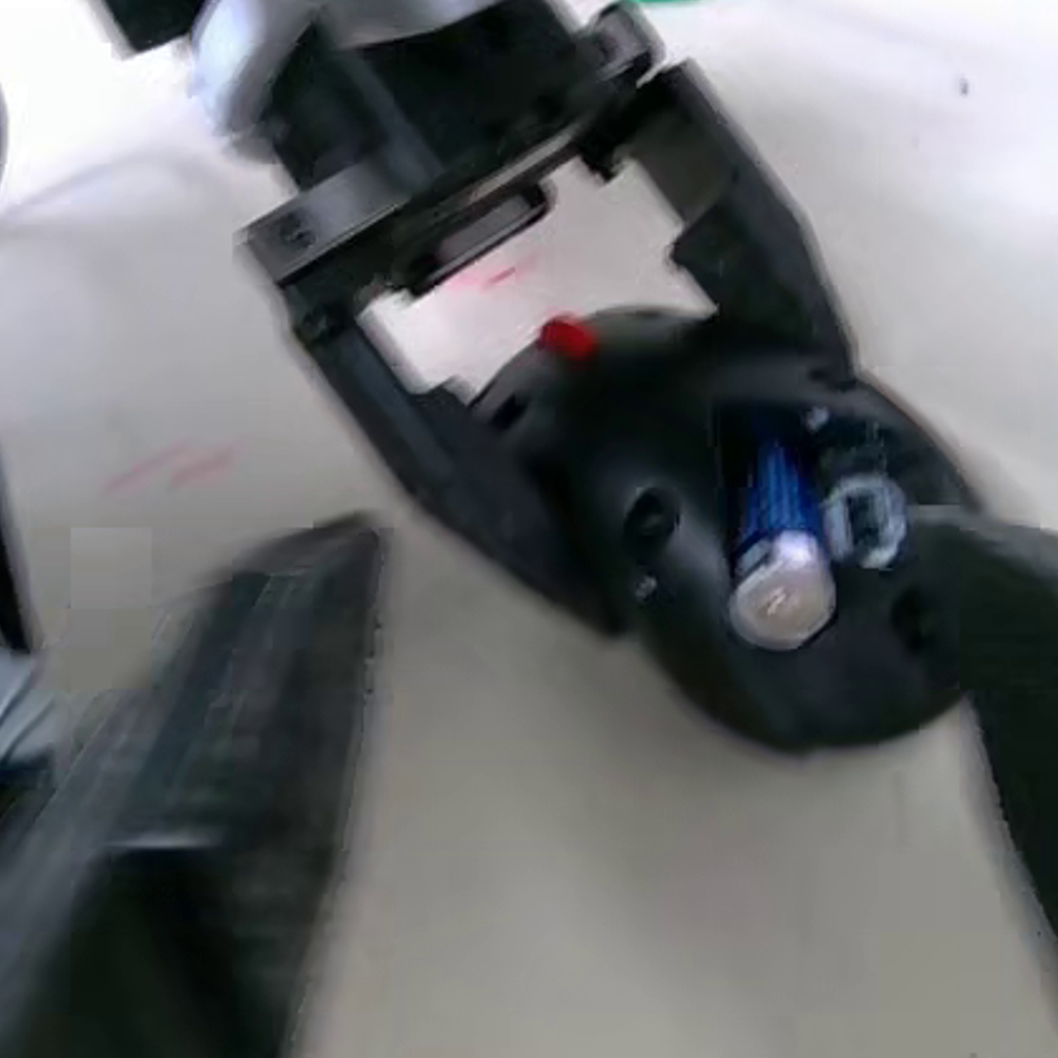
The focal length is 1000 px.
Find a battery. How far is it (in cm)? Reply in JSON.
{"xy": [784, 602], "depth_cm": 14.6}
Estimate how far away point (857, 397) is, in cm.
16.5
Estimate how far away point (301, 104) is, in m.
0.17
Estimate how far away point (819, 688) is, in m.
0.15
